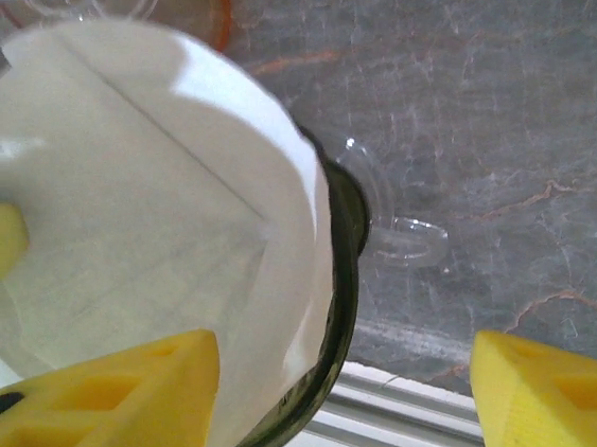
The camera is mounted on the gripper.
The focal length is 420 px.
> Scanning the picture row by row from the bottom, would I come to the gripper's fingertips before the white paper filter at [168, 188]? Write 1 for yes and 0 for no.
1
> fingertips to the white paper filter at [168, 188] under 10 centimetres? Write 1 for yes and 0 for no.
1
